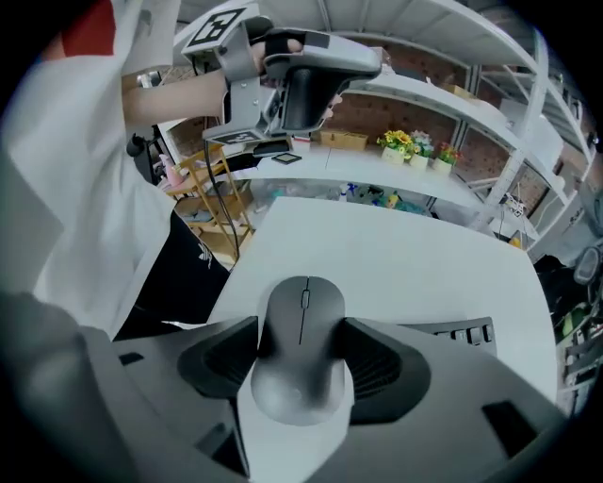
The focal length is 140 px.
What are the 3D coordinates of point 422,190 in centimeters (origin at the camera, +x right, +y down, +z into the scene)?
(62.2, -28.0, 55.9)

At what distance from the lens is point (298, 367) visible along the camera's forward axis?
7.4 cm

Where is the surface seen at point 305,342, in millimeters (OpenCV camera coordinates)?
(4, 64, 83)

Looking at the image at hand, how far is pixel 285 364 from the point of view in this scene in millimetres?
75

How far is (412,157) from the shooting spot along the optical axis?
60.5 centimetres

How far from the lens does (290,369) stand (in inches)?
2.90

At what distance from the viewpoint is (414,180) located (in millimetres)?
570

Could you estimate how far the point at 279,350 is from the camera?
0.08 metres

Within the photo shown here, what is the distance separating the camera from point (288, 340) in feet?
0.28

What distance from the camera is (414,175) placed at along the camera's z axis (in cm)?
59.5

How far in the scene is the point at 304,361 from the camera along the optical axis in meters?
0.08
